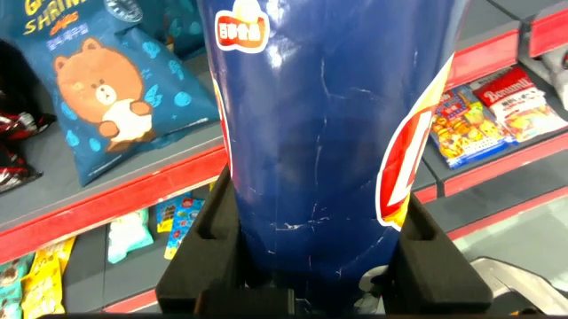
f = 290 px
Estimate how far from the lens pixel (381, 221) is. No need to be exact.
Looks like 6 cm.
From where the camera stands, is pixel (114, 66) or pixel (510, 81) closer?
The nearer one is pixel (114, 66).
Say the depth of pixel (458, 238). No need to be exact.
About 102 cm.
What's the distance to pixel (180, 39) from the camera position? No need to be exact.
I'd estimate 39 cm.
